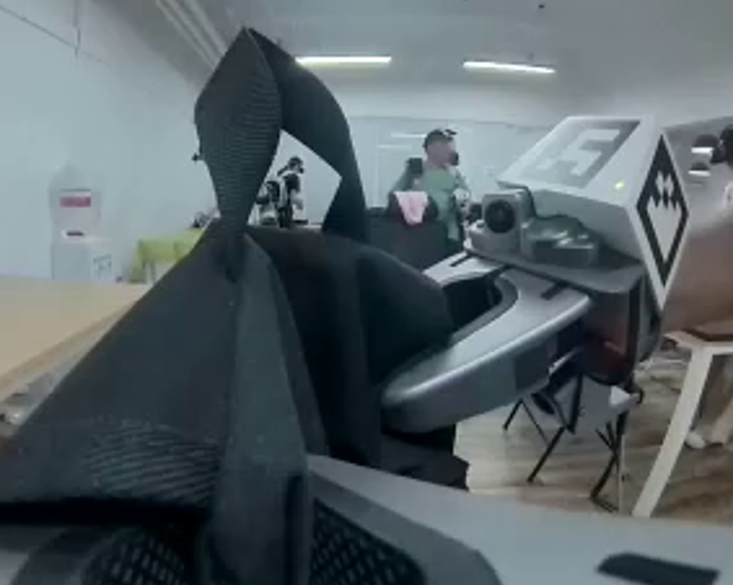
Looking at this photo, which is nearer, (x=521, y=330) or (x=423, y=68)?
(x=521, y=330)

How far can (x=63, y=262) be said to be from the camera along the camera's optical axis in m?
2.010

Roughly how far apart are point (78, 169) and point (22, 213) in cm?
67.5

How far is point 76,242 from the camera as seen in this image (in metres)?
2.016

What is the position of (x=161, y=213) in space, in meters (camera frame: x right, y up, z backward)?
(-2.088, 0.820, -3.601)

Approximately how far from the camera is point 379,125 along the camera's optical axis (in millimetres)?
5834

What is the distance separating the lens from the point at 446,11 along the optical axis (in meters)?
5.123

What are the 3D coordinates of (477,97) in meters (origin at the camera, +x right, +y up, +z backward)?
(1.906, 3.014, -6.004)

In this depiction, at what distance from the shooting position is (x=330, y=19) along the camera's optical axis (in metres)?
5.106

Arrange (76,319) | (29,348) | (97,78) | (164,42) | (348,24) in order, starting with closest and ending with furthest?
(29,348) → (76,319) → (97,78) → (164,42) → (348,24)

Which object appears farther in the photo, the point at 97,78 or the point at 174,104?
the point at 174,104

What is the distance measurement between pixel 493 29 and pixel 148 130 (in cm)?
535.8

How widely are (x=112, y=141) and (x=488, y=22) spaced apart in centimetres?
571.2

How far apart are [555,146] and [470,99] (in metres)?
6.657

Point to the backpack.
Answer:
(270, 322)

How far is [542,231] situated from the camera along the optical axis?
20.3 centimetres

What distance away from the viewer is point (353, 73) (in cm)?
574.4

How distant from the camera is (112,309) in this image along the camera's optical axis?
1.037m
